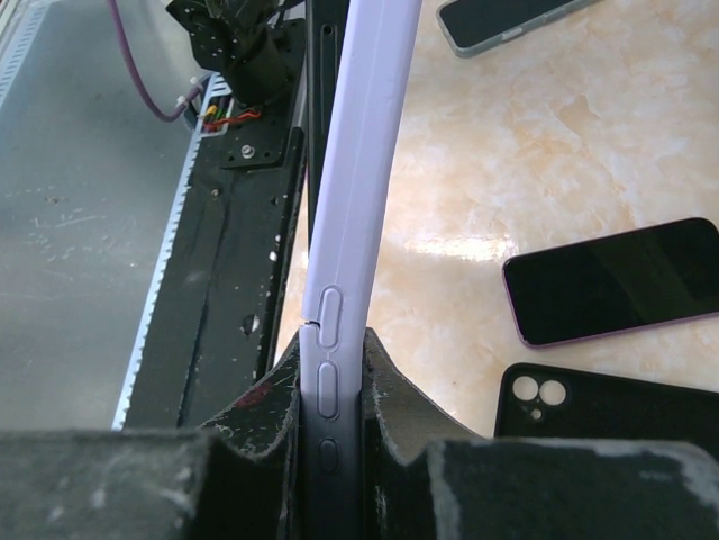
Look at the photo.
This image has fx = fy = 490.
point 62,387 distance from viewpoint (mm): 441
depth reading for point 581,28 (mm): 447
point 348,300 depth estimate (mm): 87
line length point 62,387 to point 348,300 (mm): 459
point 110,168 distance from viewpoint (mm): 546
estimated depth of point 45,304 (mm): 489
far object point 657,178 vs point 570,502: point 657,178
